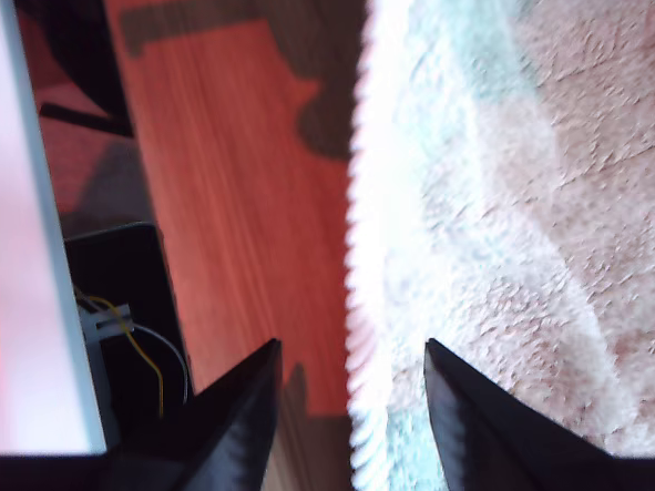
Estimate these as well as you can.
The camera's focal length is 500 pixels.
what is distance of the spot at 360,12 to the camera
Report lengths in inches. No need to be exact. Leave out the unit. 8
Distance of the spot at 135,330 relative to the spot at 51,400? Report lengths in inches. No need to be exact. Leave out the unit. 25
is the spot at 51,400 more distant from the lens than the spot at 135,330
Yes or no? no
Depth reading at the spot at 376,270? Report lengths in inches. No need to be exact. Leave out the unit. 7
